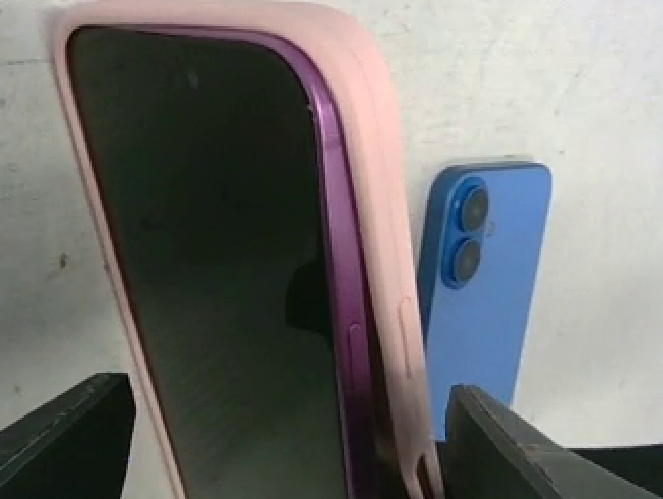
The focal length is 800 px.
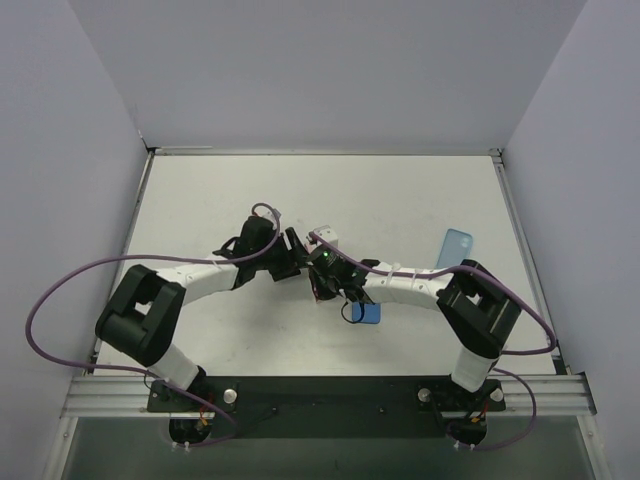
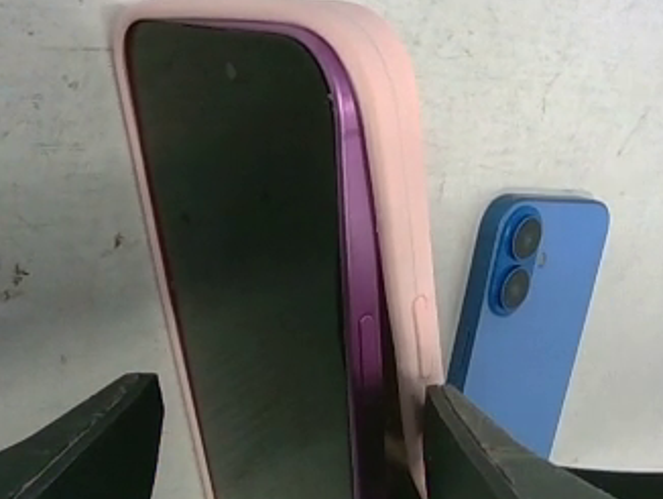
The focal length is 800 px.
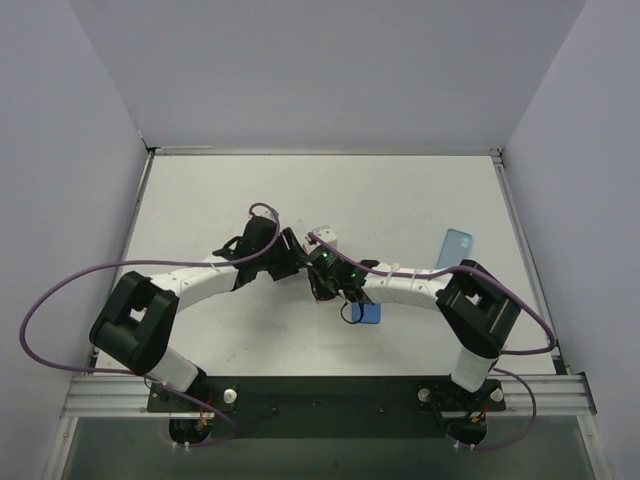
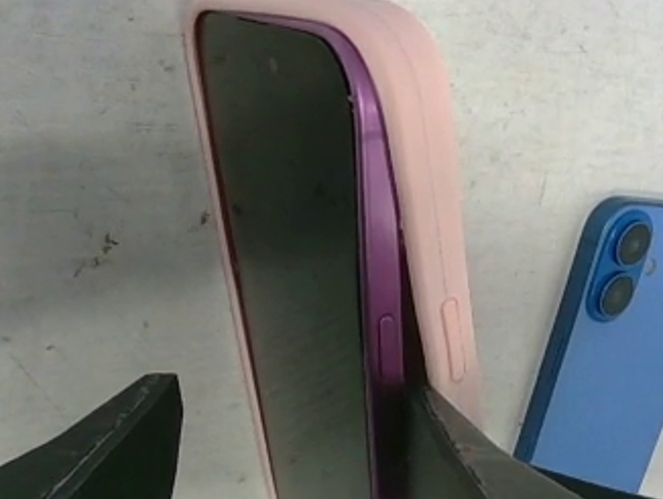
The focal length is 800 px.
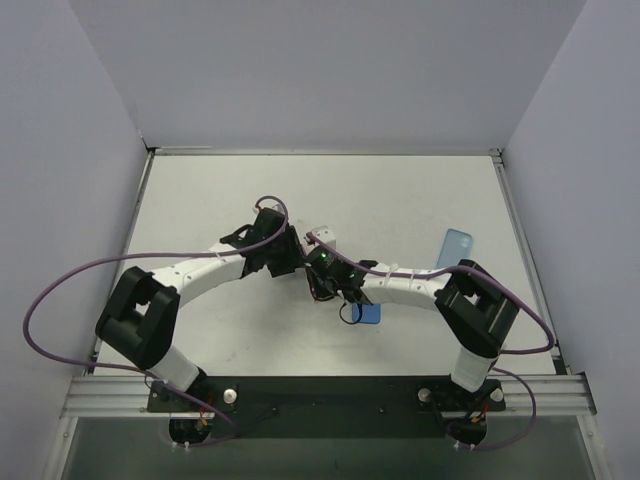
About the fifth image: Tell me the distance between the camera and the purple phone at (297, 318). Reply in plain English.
165 millimetres.
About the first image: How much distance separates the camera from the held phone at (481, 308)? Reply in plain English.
Roughly 294 millimetres.
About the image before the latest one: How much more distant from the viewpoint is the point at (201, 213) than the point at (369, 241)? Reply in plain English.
Depth difference is 65 millimetres.
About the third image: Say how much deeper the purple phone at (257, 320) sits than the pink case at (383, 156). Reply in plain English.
Around 34 millimetres deeper.
